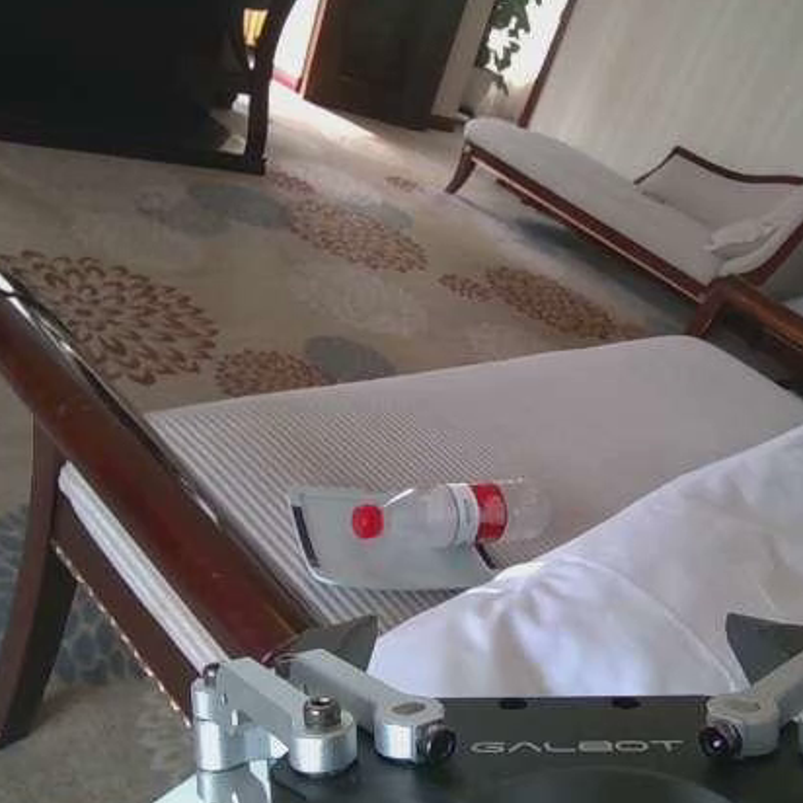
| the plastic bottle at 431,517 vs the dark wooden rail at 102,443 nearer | The dark wooden rail. |
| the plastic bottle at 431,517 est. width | 2 inches. |
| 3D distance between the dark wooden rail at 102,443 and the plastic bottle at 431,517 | 12 inches. |
